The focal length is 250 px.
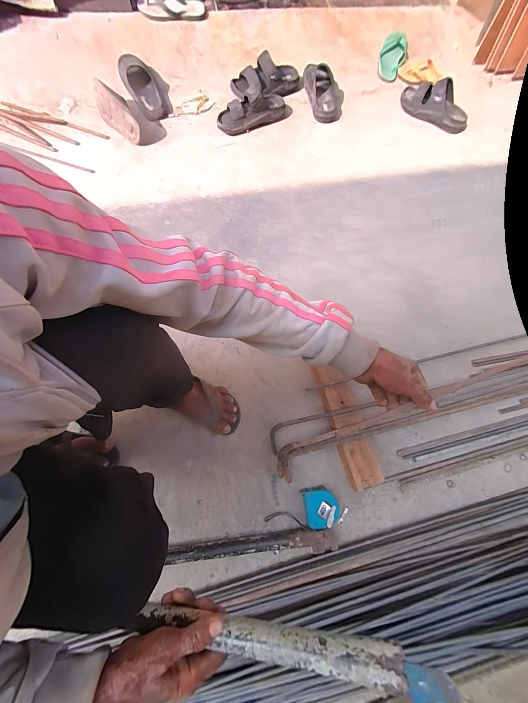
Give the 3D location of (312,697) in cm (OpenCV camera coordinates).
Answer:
(8.9, 63.8, 45.7)

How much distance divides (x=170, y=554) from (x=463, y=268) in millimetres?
1132

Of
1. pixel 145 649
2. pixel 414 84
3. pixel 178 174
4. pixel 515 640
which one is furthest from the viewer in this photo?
pixel 414 84

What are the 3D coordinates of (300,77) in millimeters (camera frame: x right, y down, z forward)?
(150, -1124, 1015)

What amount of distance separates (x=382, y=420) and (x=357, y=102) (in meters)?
1.29

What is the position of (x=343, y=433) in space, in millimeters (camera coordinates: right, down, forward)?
(188, 194, 587)

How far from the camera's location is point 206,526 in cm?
57.4

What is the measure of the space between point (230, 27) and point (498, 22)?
111.4 centimetres

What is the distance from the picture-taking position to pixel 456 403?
62.6 centimetres

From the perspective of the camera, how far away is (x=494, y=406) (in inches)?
26.84

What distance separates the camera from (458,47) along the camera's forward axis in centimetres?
109.3

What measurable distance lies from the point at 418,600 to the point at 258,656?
439 mm

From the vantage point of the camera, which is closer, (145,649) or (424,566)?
(145,649)

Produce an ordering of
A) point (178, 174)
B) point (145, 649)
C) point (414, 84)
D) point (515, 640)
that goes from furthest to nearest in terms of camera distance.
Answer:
point (414, 84), point (178, 174), point (515, 640), point (145, 649)

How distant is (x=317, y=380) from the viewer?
0.64 meters

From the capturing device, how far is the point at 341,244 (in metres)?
0.82

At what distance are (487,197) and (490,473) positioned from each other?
920mm

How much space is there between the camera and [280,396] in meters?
0.68

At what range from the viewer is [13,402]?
0.381ft

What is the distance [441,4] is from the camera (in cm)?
113.2

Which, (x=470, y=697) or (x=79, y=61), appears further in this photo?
(x=79, y=61)

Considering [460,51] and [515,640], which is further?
[460,51]

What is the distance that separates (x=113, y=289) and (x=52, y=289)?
0.04m
